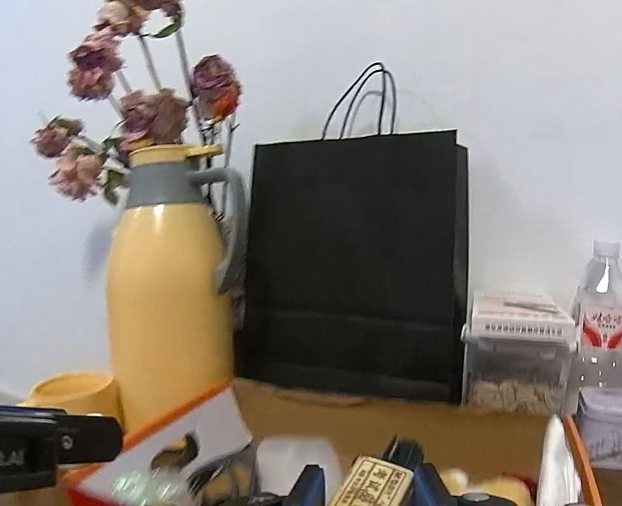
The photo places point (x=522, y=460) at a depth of 36 centimetres.
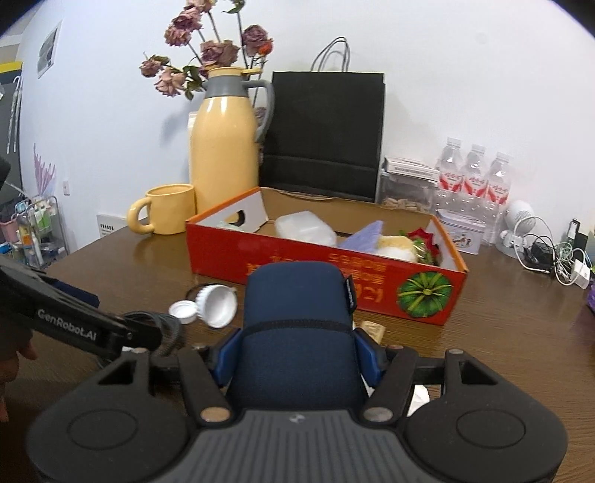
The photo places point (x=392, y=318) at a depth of 29 centimetres.
